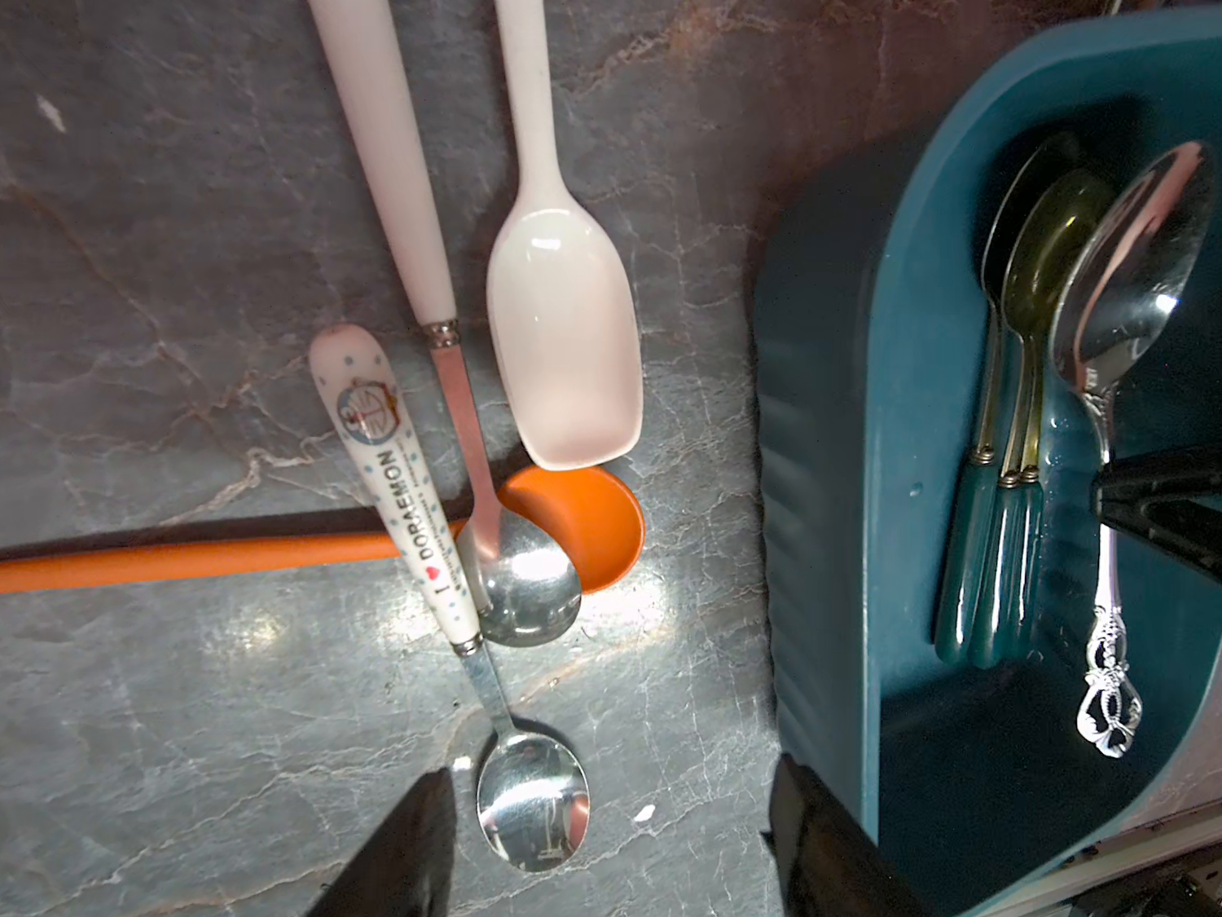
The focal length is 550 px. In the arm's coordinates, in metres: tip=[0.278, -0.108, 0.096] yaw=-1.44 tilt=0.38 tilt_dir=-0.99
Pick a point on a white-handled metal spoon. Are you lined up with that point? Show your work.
White-handled metal spoon: at (533, 789)
Going straight down, the gripper lands at: (533, 600)
Error right in the picture ≈ -0.003 m
Error up in the picture ≈ -0.067 m
Picture right, in the arm's axes = (cos(yaw), sin(yaw)) = (cos(-1.44), sin(-1.44)) = (0.130, -0.991)
Picture up, in the arm's axes = (-sin(yaw), cos(yaw)) = (0.991, 0.130)
Move = error right * picture right + error up * picture up = -0.003 * (0.130, -0.991) + (-0.067) * (0.991, 0.130) = (-0.067, -0.006) m
Goal = tip + move = (0.278, -0.108) + (-0.067, -0.006) = (0.211, -0.114) m
Distance to move = sqrt((-0.067)^2 + (-0.006)^2) = 0.067 m
Lined up (within 0.02 m)? 0.067 >= 0.02, so no
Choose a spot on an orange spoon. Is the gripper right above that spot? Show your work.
Orange spoon: at (582, 504)
Going straight down, the gripper lands at: (533, 600)
Error right in the picture ≈ 0.015 m
Error up in the picture ≈ 0.026 m
Picture right, in the arm's axes = (cos(yaw), sin(yaw)) = (cos(-1.44), sin(-1.44)) = (0.130, -0.991)
Picture up, in the arm's axes = (-sin(yaw), cos(yaw)) = (0.991, 0.130)
Move = error right * picture right + error up * picture up = 0.015 * (0.130, -0.991) + 0.026 * (0.991, 0.130) = (0.028, -0.011) m
Goal = tip + move = (0.278, -0.108) + (0.028, -0.011) = (0.306, -0.119) m
Distance to move = sqrt(0.028^2 + (-0.011)^2) = 0.030 m
Lined up (within 0.02 m)? 0.030 >= 0.02, so no
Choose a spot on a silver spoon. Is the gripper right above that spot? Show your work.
Silver spoon: at (1140, 253)
Going straight down, the gripper lands at: (533, 600)
Error right in the picture ≈ 0.164 m
Error up in the picture ≈ 0.087 m
Picture right, in the arm's axes = (cos(yaw), sin(yaw)) = (cos(-1.44), sin(-1.44)) = (0.130, -0.991)
Picture up, in the arm's axes = (-sin(yaw), cos(yaw)) = (0.991, 0.130)
Move = error right * picture right + error up * picture up = 0.164 * (0.130, -0.991) + 0.087 * (0.991, 0.130) = (0.108, -0.151) m
Goal = tip + move = (0.278, -0.108) + (0.108, -0.151) = (0.386, -0.259) m
Distance to move = sqrt(0.108^2 + (-0.151)^2) = 0.186 m
Lined up (within 0.02 m)? 0.186 >= 0.02, so no
